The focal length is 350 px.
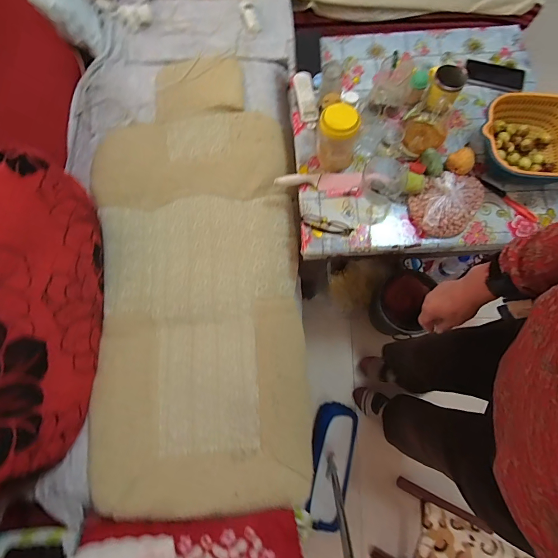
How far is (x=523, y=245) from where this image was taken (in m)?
0.485

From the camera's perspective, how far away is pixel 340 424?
1233 millimetres

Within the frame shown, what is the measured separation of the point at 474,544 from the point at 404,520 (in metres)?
0.332

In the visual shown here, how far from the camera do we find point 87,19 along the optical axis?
1131 mm

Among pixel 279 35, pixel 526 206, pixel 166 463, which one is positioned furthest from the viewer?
pixel 279 35

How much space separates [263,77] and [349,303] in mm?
825

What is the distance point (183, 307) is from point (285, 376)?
318mm

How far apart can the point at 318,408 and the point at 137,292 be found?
0.777 metres

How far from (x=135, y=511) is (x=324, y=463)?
691 mm

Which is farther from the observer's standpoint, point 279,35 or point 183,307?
point 279,35

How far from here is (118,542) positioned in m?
0.742

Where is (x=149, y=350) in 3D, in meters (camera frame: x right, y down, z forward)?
(-0.325, 0.179, 0.872)

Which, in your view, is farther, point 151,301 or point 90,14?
point 90,14

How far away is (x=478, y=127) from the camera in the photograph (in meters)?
0.958

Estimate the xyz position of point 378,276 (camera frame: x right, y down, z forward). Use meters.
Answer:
(0.362, -0.009, 1.266)

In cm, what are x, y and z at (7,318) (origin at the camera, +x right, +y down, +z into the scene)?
(-55.7, 8.2, 71.2)

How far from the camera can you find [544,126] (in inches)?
35.46

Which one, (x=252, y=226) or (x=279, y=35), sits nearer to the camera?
(x=252, y=226)

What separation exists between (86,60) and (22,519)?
1.367 meters

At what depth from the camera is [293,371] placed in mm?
899

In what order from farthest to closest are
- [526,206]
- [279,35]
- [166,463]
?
[279,35], [526,206], [166,463]

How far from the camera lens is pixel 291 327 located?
0.911 meters

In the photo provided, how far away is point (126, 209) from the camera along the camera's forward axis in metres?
0.968
